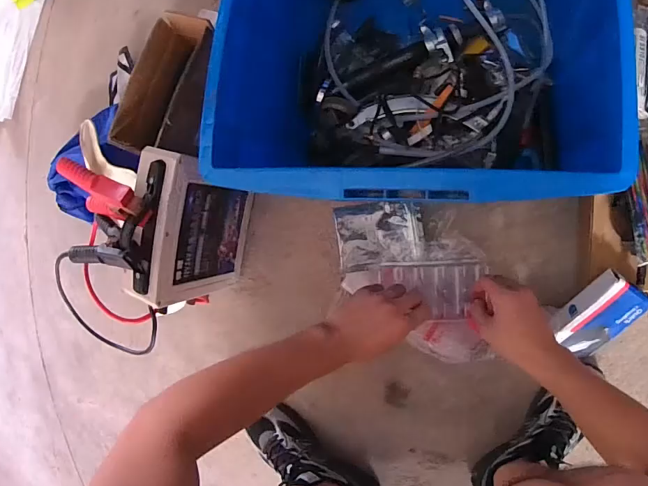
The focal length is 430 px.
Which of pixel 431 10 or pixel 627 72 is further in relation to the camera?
pixel 431 10

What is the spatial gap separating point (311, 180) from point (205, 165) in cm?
11.6

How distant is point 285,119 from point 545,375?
1.496 ft

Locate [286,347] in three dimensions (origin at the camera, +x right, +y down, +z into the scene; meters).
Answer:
(-0.044, 0.112, 0.457)

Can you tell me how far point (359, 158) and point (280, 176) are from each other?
247mm

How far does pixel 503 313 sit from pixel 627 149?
0.265 meters

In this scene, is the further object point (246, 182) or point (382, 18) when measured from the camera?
point (382, 18)

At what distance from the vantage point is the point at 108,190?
0.492 metres

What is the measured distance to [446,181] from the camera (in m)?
0.358

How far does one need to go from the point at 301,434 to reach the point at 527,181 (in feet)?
1.864

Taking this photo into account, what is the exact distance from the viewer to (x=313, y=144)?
26.54 inches

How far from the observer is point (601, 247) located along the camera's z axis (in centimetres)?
53.3

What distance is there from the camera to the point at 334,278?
27.40 inches

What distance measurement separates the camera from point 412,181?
0.368 m

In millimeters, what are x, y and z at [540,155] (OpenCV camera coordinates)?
(299, -120, 536)

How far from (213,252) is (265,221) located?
0.120m

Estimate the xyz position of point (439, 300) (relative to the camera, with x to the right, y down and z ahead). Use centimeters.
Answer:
(16.7, 8.6, 61.5)

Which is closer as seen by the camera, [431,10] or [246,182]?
[246,182]

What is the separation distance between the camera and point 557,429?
1.748ft

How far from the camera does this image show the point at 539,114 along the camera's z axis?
542 mm

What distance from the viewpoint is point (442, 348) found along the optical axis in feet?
2.117
